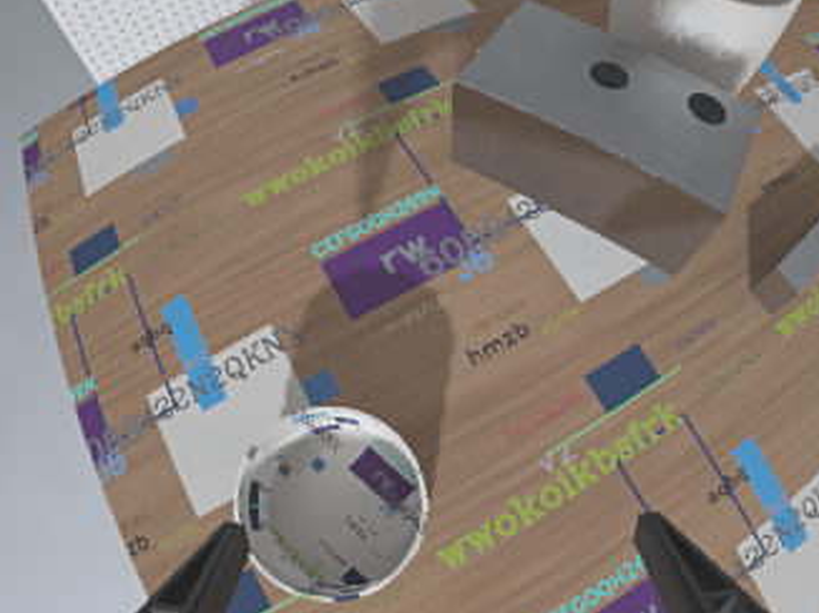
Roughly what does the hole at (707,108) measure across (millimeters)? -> About 15 mm
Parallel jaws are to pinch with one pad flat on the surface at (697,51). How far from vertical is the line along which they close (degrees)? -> About 88°
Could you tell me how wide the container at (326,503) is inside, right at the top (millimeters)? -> About 51 mm
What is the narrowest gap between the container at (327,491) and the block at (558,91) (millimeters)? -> About 105 mm
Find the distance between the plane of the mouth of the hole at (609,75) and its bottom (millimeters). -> About 10 mm
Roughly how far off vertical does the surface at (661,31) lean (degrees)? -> About 2°
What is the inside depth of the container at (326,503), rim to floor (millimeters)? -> About 28 mm
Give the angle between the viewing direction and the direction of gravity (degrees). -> About 22°
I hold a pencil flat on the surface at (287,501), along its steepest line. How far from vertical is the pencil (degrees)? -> About 90°
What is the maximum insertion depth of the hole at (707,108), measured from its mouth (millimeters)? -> About 10 mm
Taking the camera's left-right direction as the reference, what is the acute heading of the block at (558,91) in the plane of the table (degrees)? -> About 32°
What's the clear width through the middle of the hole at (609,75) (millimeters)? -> About 14 mm
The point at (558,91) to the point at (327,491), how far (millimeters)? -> About 150 mm
